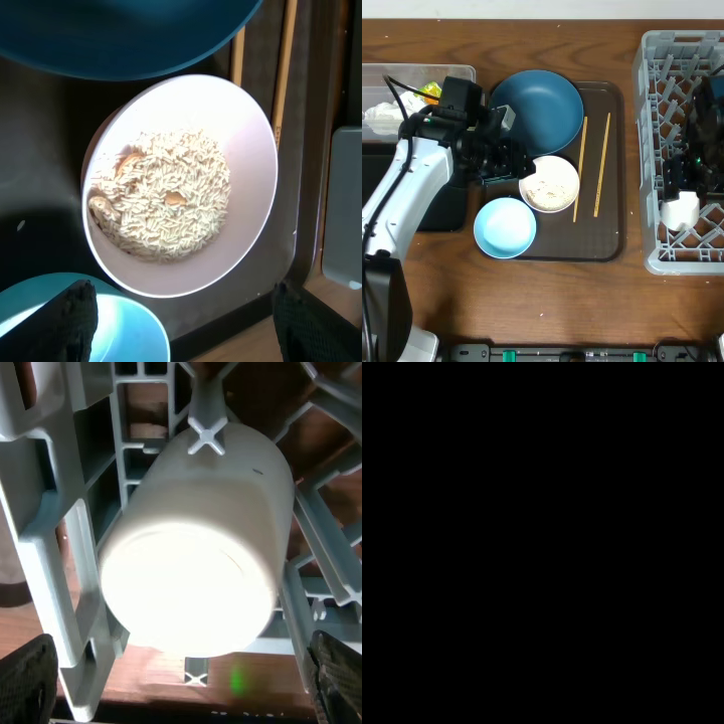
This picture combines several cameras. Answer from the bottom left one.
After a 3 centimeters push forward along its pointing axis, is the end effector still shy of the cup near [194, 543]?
no

